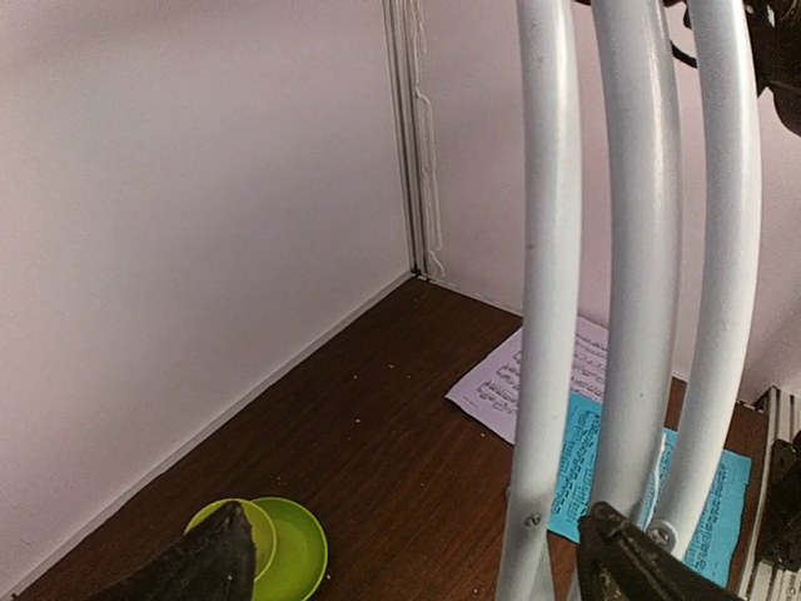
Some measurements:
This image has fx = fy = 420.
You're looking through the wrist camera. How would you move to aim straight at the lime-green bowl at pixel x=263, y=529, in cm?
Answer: left by 17.1, then down by 30.6
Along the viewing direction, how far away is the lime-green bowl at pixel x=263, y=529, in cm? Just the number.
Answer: 41.5
